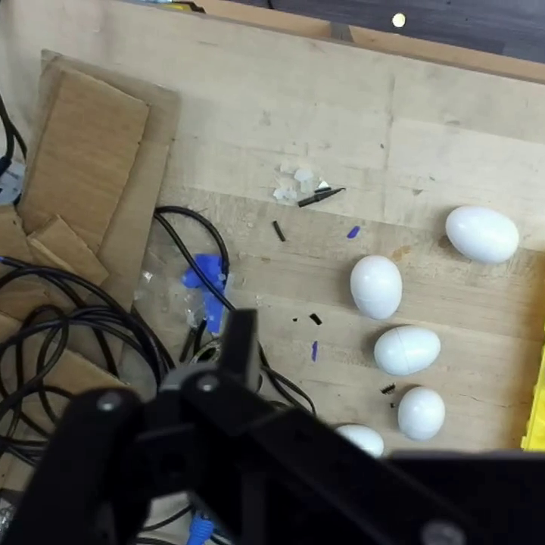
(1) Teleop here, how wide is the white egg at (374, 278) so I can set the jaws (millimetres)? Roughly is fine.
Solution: around 44 mm
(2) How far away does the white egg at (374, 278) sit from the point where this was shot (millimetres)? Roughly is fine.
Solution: around 477 mm
